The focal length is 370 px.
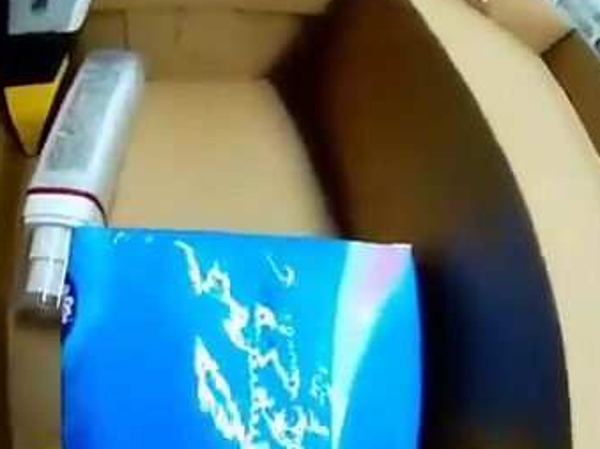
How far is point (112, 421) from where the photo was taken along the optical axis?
0.06m

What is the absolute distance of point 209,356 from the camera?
7.4 cm

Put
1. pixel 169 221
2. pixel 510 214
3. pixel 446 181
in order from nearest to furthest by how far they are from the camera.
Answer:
pixel 510 214, pixel 446 181, pixel 169 221

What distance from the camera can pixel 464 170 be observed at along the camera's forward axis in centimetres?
10.4

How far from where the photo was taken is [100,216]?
114 mm

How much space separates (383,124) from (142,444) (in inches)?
5.26

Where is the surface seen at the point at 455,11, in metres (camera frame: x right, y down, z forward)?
(0.076, -0.100, 0.142)

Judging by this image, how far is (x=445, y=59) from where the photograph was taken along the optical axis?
0.355 ft

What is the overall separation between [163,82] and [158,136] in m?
0.04

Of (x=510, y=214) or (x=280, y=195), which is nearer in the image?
(x=510, y=214)

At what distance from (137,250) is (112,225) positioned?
0.07m

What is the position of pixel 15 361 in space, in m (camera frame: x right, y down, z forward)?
(-0.106, 0.048, 0.103)

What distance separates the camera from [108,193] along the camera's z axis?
12.5 centimetres

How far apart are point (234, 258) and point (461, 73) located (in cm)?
9.0

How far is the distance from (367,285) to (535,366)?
1.97 inches

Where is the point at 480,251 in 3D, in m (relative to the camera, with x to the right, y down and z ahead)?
(0.052, 0.006, 0.098)

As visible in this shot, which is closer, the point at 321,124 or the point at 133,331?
the point at 133,331

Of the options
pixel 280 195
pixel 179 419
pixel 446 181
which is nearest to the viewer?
pixel 179 419

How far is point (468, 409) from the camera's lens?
9.5cm

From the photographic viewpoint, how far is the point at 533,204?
86 millimetres

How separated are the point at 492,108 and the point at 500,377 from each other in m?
0.08

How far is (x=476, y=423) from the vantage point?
3.56 inches

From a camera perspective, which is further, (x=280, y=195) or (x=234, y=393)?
(x=280, y=195)
